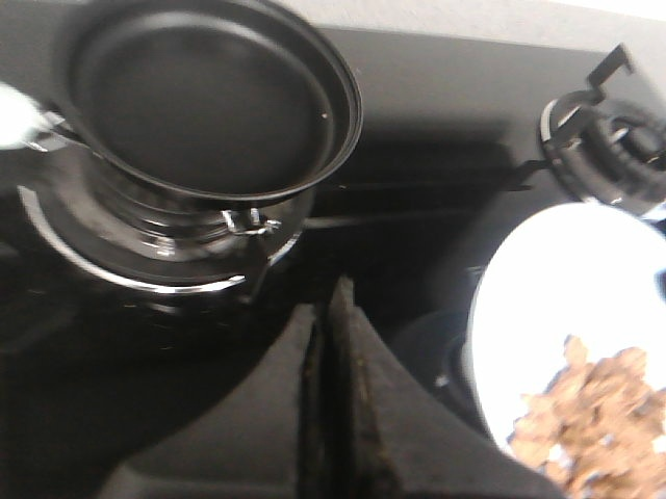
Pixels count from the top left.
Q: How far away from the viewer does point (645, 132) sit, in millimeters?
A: 496 millimeters
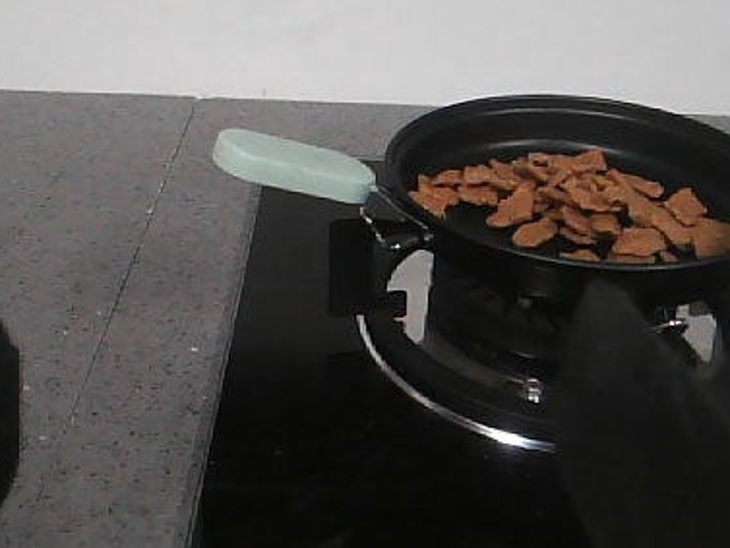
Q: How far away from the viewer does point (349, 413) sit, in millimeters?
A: 404 millimeters
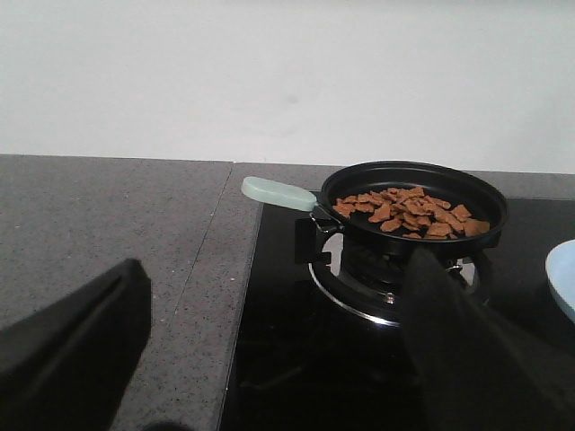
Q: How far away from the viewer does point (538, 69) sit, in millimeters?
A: 613 millimeters
